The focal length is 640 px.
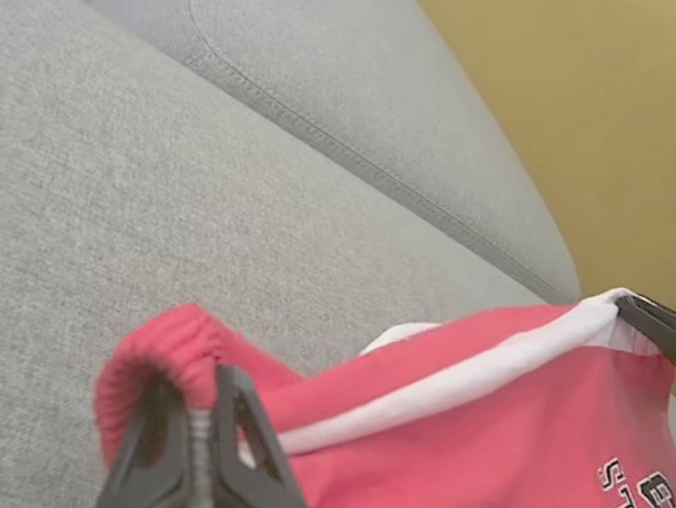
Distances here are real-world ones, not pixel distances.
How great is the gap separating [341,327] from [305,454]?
3.48 inches

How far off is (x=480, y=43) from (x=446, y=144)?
0.669 m

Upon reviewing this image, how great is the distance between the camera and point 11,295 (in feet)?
0.462

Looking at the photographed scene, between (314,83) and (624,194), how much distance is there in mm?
476

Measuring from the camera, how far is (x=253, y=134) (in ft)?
1.046

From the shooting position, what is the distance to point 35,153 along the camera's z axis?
0.599 ft

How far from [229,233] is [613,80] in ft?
2.893

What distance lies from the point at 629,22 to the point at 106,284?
101.8 cm

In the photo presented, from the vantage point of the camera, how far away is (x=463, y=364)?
0.654 ft

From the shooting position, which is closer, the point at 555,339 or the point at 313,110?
the point at 555,339

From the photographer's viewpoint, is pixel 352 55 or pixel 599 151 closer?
pixel 352 55

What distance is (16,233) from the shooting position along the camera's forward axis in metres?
0.155

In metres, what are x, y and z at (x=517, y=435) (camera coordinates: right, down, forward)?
(0.057, 0.059, 0.215)

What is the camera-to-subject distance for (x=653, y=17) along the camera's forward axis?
0.988m

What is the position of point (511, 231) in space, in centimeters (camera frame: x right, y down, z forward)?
(16.7, -2.0, 68.9)

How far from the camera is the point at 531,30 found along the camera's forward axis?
46.25 inches

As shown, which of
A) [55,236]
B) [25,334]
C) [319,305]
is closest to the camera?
[25,334]

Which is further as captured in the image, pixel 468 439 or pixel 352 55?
pixel 352 55

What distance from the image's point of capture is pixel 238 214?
9.51 inches

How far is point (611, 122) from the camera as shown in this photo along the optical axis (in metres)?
0.941

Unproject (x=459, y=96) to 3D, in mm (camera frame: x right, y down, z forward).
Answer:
(145, -193, 873)

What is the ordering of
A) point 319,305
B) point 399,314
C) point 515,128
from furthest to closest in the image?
point 515,128 → point 399,314 → point 319,305

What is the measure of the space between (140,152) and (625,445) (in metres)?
0.225
